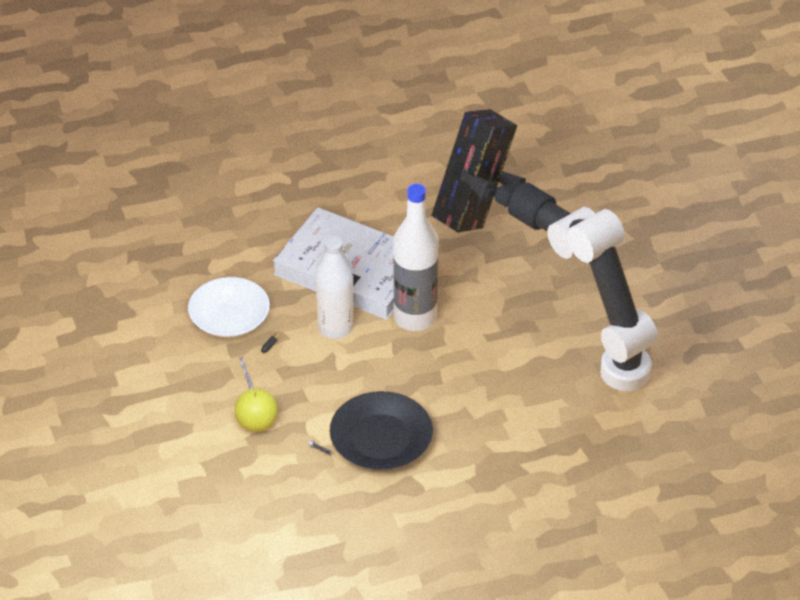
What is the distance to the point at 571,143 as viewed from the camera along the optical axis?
4.255 metres

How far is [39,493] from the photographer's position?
3655 mm

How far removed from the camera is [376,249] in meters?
4.004

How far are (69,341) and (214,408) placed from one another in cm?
30.3

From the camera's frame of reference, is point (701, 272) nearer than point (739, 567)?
No

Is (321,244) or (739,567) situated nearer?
(739,567)

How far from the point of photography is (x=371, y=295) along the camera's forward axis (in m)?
3.924

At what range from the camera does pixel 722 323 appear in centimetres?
392.7

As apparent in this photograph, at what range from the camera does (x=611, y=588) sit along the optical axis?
11.561ft

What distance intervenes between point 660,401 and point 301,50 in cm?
112.8

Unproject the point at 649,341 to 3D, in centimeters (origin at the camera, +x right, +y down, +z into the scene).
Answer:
(41.9, 7.0, 376.1)

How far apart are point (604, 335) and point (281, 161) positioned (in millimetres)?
791

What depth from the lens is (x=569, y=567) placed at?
355.2cm

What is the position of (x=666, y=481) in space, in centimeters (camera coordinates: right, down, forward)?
(43.7, 29.8, 367.6)

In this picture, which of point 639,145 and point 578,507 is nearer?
point 578,507

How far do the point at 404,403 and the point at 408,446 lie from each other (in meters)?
0.086

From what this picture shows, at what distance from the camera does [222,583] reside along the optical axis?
3.529 meters
